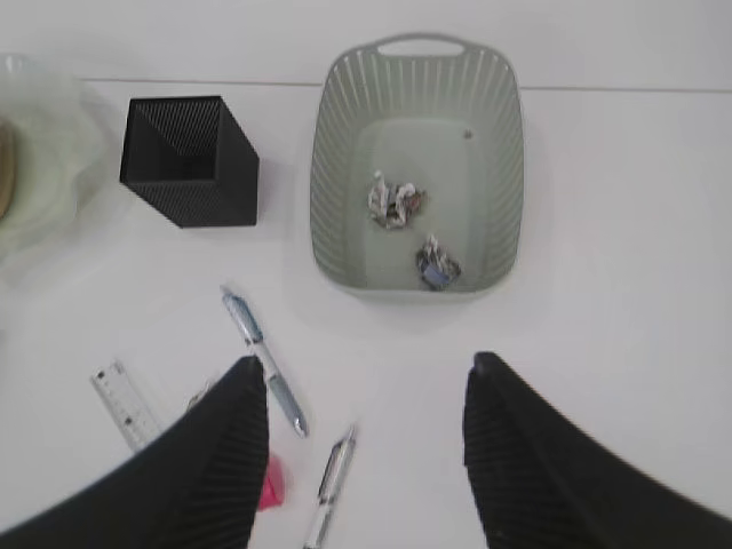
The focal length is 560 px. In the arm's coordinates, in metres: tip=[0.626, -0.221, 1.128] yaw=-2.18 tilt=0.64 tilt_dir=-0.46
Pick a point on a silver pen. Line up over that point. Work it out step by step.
Silver pen: at (341, 452)
Spot straight below the gripper: (400, 368)
Gap right in the image ≈ -0.048 m
Gap up in the image ≈ -0.064 m
Image right, in the arm's axes = (cos(yaw), sin(yaw)) = (cos(-2.18), sin(-2.18)) = (-0.572, -0.820)
Image up, in the arm's axes = (-sin(yaw), cos(yaw)) = (0.820, -0.572)
Move = gap right · image right + gap up · image up = -0.048 · (-0.572, -0.820) + (-0.064) · (0.820, -0.572) = (-0.025, 0.076) m
Goal = tip + move = (0.626, -0.221) + (-0.025, 0.076) = (0.601, -0.145) m
Length of the move = √((-0.025)² + 0.076²) = 0.080 m
Lined up before the move (within 0.02 m)? 0.080 ≥ 0.02, so no
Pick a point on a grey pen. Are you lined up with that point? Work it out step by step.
Grey pen: at (237, 308)
Spot straight below the gripper: (400, 368)
Gap right in the image ≈ -0.140 m
Gap up in the image ≈ 0.052 m
Image right, in the arm's axes = (cos(yaw), sin(yaw)) = (cos(-2.18), sin(-2.18)) = (-0.572, -0.820)
Image up, in the arm's axes = (-sin(yaw), cos(yaw)) = (0.820, -0.572)
Move = gap right · image right + gap up · image up = -0.140 · (-0.572, -0.820) + 0.052 · (0.820, -0.572) = (0.123, 0.085) m
Goal = tip + move = (0.626, -0.221) + (0.123, 0.085) = (0.749, -0.136) m
Length of the move = √(0.123² + 0.085²) = 0.150 m
Lined up (within 0.02 m)? 0.150 ≥ 0.02, so no
